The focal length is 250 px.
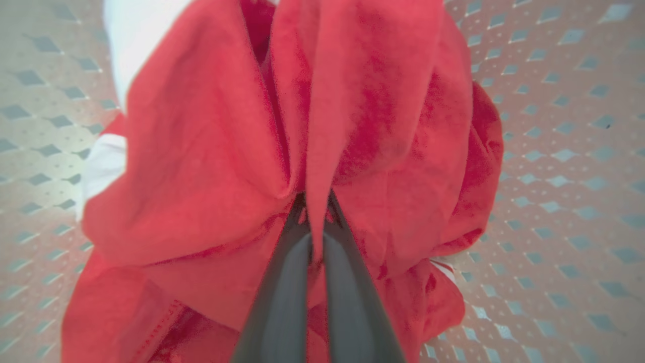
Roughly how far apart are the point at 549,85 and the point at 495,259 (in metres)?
0.085

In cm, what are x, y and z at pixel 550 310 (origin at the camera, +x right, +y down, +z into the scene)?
(9.1, 5.4, 9.2)

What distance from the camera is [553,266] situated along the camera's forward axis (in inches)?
3.77

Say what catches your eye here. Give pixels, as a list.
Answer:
- clothing [201,151]

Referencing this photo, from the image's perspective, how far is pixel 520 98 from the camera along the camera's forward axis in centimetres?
11.8

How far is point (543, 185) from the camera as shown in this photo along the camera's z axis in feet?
0.354

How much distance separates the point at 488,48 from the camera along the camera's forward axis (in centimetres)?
11.9

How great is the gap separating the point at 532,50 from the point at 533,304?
0.110m

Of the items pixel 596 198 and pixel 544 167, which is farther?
pixel 544 167

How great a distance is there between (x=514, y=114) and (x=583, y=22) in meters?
0.047

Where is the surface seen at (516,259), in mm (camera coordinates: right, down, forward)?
(91, 40, 111)

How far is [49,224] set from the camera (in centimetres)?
11.5

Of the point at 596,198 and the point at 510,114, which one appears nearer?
the point at 596,198

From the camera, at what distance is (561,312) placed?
89 mm

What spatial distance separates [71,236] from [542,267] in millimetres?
231

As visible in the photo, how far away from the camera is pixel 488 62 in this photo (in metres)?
0.123

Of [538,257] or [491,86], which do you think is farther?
[491,86]

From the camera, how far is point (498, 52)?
0.382 feet
